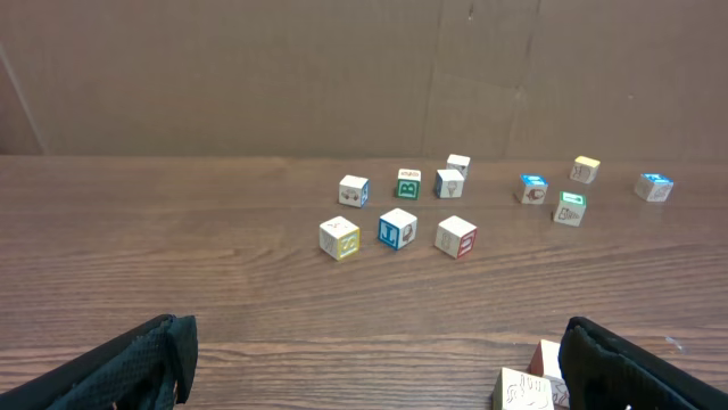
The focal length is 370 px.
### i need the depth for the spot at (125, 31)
approx. 53.2 cm

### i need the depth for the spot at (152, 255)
approx. 37.8 cm

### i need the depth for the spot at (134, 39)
approx. 53.8 cm

